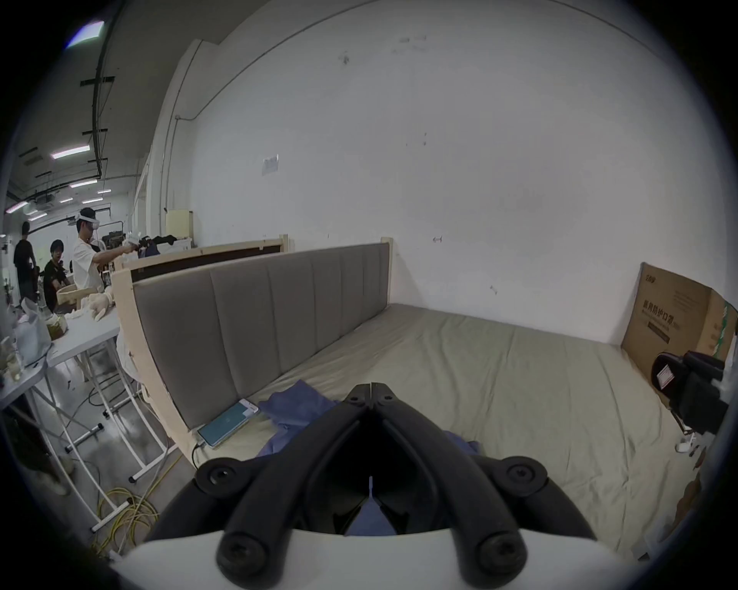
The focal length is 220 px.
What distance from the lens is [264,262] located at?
505 mm

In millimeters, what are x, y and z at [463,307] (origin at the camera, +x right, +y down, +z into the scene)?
(513, 64, 1118)

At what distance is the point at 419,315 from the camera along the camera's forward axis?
1106mm

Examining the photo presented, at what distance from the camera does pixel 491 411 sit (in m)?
0.458

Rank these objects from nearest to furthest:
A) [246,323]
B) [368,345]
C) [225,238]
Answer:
[246,323] < [368,345] < [225,238]

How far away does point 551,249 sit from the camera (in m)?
0.819

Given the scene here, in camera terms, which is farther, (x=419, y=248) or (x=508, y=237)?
(x=419, y=248)

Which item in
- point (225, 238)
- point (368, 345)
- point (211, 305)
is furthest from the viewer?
point (225, 238)

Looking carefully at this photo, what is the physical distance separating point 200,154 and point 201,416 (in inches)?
145.11

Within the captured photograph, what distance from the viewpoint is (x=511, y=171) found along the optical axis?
2.670 feet

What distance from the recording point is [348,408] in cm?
8.5

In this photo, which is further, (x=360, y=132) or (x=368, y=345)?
(x=360, y=132)

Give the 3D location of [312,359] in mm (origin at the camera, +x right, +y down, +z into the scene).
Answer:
(-190, 212, 693)

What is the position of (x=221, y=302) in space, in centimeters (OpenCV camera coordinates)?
(-31.8, 1.5, 40.3)

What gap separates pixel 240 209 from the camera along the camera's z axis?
184.7cm

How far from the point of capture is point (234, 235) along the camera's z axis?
1990 mm

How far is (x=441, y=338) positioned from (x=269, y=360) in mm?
651

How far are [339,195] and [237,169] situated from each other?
1433mm

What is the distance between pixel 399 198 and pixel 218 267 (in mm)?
1008

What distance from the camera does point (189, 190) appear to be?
2507 millimetres

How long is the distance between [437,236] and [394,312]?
0.464 metres

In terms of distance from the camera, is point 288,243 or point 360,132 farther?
point 288,243

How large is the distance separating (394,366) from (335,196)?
1125mm
